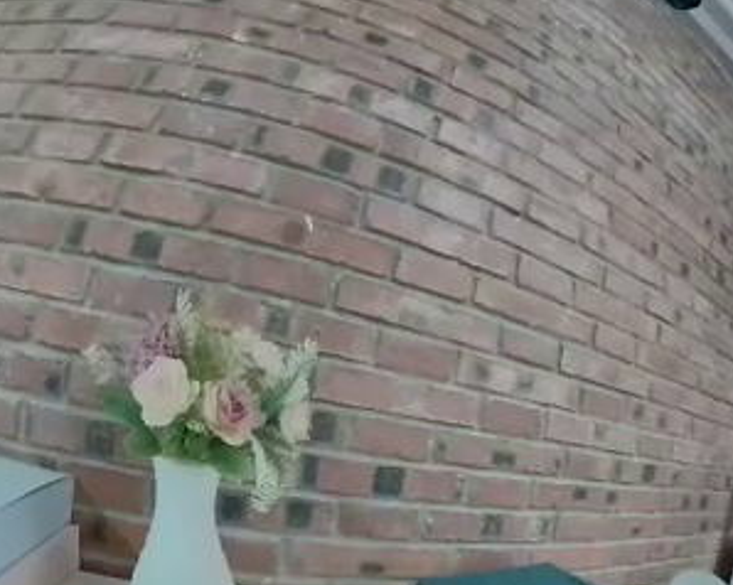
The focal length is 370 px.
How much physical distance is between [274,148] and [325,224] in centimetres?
13.5

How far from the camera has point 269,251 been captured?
52.7 centimetres

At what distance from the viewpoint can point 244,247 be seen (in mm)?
523

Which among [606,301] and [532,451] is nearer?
[532,451]

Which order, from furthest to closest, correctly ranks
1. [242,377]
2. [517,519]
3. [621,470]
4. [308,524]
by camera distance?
1. [621,470]
2. [517,519]
3. [308,524]
4. [242,377]

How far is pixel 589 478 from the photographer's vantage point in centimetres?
52.5

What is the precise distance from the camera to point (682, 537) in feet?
1.73

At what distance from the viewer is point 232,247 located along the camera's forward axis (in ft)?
1.71

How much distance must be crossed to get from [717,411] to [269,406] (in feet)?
3.31

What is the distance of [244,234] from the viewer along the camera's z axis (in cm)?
52.7

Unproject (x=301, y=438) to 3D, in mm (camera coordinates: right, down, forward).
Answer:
(-62, 123, 320)

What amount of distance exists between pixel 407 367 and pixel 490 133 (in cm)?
42.8

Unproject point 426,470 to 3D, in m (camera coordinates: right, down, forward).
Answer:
(0.076, 0.251, 0.487)

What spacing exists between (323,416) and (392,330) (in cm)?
15.0

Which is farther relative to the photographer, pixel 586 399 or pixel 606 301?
pixel 606 301

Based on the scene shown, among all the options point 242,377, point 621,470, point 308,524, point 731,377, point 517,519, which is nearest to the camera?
point 242,377

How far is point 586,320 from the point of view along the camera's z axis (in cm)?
59.5

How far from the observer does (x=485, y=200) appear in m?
0.60

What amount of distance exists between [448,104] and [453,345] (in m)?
0.41

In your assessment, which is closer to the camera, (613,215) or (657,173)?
(613,215)

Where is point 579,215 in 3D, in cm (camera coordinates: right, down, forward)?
(38.0, -16.7, 64.3)

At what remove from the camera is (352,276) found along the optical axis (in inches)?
21.14

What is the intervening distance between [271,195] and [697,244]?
36.69 inches
